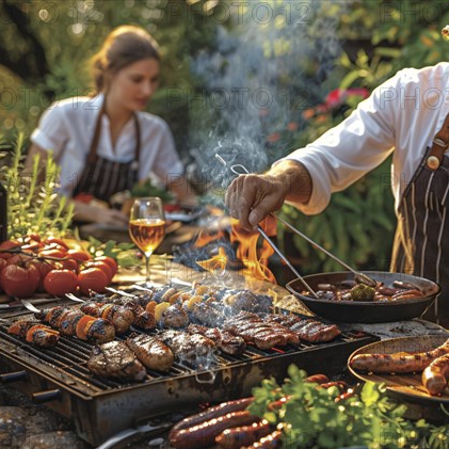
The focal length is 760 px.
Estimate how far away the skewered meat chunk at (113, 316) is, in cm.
311.3
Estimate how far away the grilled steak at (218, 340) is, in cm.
278.5
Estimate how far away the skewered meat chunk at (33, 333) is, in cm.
294.1
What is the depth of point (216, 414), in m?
2.307
